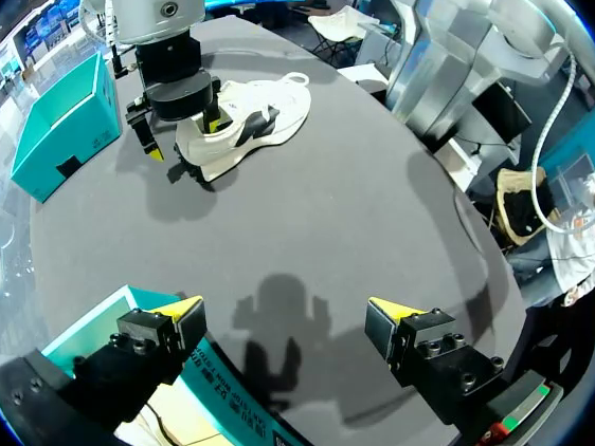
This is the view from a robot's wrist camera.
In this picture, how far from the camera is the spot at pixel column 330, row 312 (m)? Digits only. 0.314
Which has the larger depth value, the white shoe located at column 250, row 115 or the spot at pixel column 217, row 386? white shoe located at column 250, row 115
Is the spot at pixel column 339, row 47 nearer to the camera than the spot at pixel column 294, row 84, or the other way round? spot at pixel column 294, row 84
